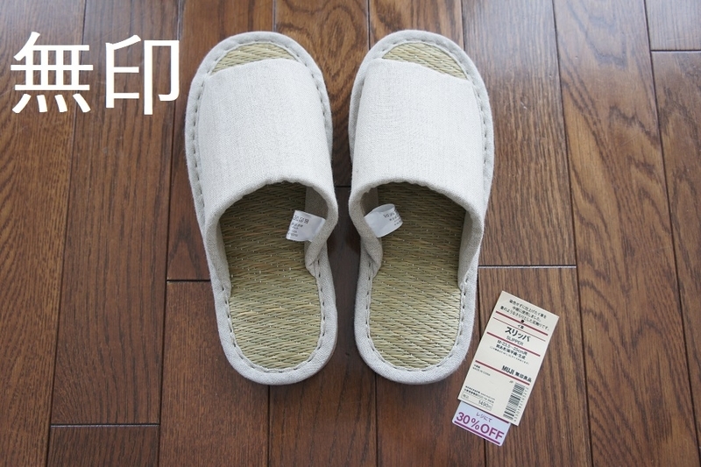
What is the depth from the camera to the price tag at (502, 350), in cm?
47.8
